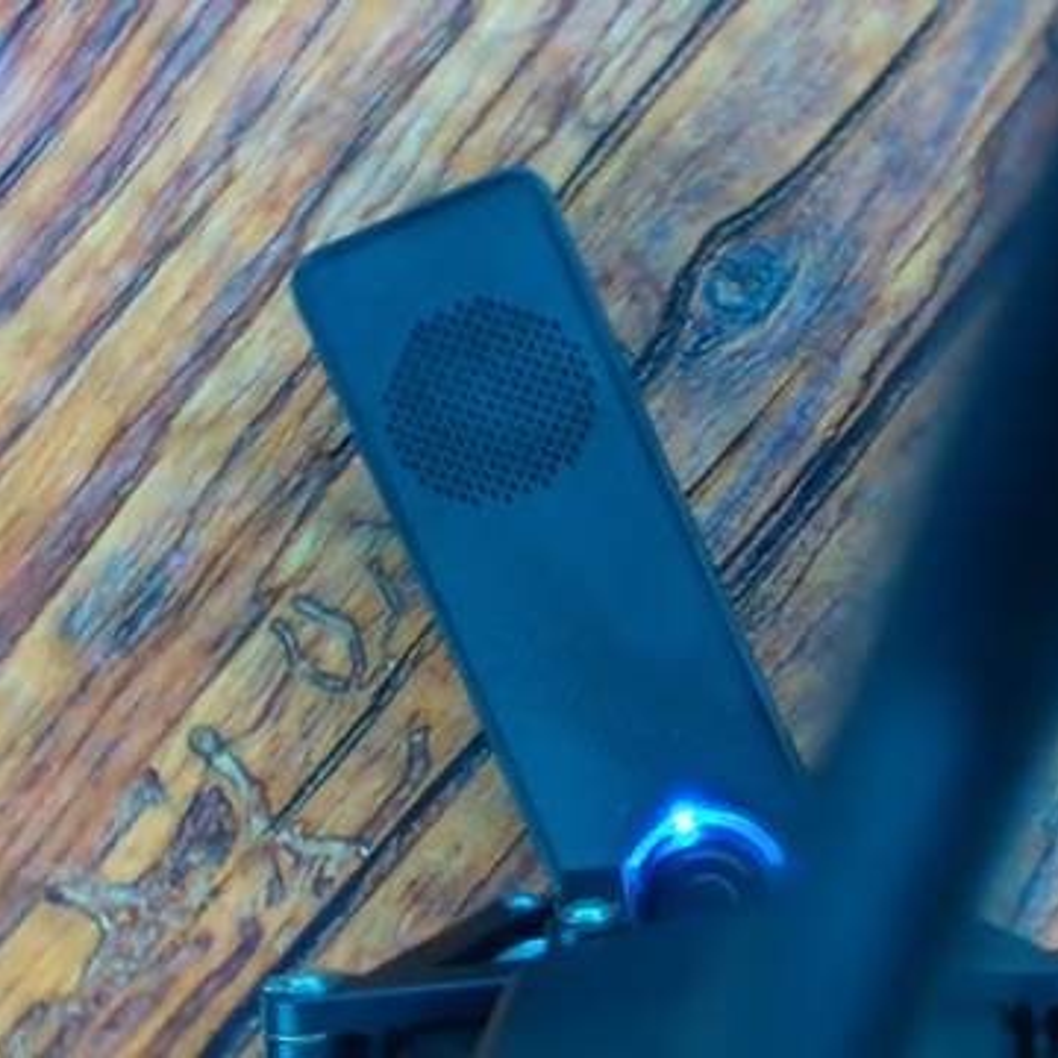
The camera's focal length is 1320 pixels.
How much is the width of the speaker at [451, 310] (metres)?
0.057m.

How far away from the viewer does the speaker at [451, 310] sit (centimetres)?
27.9cm.

